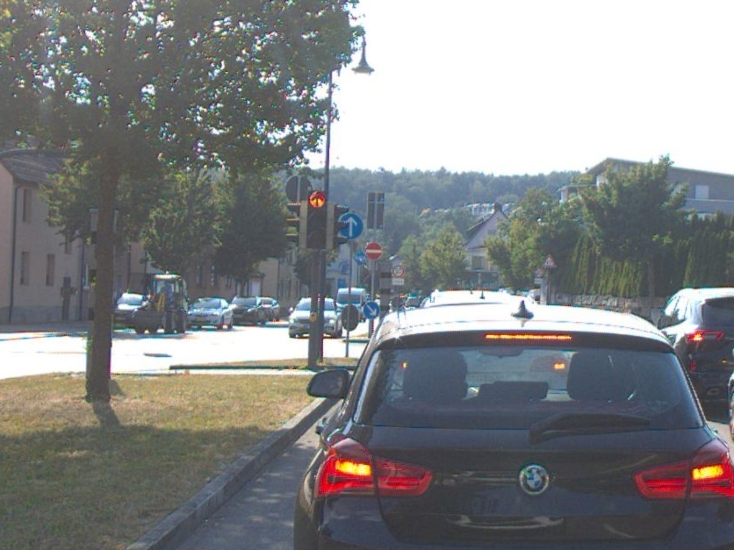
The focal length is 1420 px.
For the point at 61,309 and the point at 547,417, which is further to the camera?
the point at 61,309

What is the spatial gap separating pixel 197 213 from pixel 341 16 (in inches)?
2431

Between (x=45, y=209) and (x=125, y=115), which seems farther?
(x=45, y=209)

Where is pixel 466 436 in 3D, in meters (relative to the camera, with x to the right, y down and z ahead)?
(0.34, 0.53, 4.86)

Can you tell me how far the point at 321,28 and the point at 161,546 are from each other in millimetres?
9800

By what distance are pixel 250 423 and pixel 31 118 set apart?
4.01 m

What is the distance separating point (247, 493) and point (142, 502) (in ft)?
5.39

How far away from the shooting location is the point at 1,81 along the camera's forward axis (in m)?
15.3

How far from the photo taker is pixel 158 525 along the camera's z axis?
28.0 ft

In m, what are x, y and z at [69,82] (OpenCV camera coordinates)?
(-3.48, -2.17, 16.98)

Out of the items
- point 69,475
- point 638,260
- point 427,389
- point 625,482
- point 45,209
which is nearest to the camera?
point 625,482

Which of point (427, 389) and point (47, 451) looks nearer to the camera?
point (427, 389)

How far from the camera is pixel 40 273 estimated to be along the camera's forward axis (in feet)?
215

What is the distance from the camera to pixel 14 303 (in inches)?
2460

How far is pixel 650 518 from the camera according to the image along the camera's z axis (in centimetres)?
486

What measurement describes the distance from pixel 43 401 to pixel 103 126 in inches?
149

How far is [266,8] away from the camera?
54.3 feet

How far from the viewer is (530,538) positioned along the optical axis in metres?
4.77

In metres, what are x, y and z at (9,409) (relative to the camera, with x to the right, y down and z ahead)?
(-4.14, 1.49, 16.76)

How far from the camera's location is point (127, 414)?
53.9ft

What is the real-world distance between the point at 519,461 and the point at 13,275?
195ft

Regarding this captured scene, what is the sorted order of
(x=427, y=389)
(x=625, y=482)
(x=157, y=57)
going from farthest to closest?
(x=157, y=57)
(x=427, y=389)
(x=625, y=482)

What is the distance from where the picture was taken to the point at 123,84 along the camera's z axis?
15.2 metres
